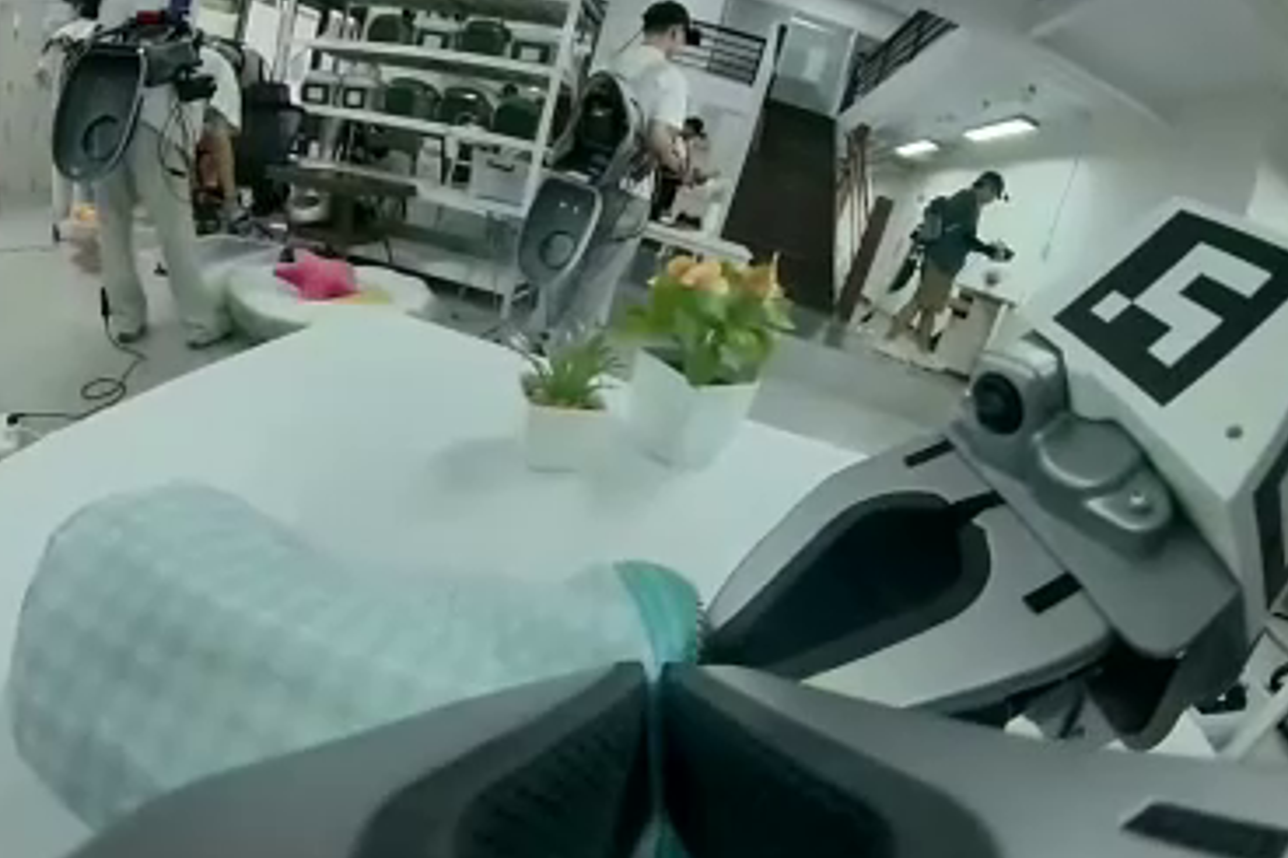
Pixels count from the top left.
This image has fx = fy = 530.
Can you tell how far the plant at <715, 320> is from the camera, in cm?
33.2 cm or so.
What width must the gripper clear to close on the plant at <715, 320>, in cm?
I'd say 8.7 cm.
